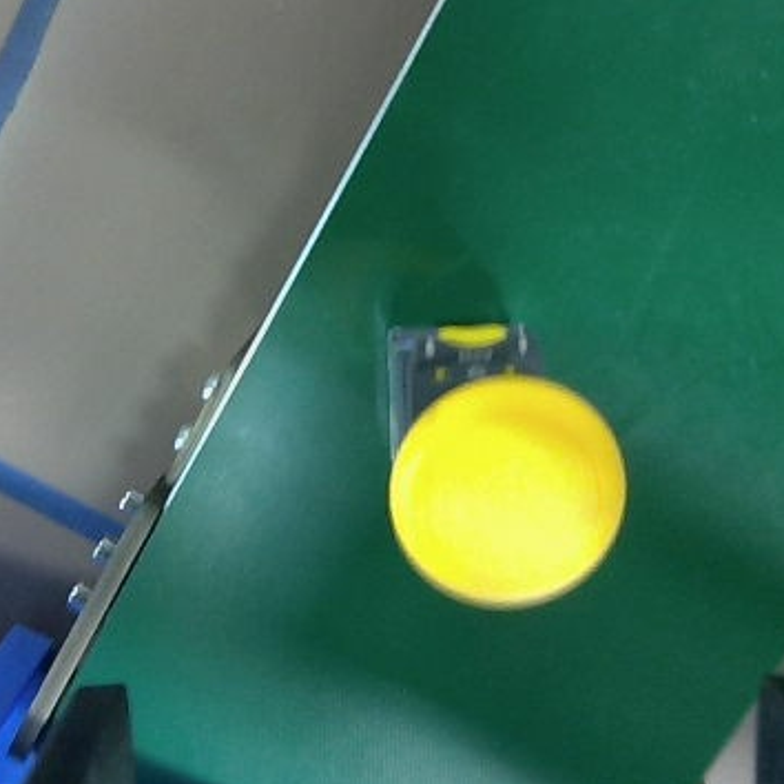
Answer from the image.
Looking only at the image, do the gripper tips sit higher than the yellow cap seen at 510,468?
No
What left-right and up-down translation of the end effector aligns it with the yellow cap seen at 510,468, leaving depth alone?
0.5 in to the right; 1.3 in up
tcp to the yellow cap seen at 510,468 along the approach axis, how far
Roughly 0.6 in
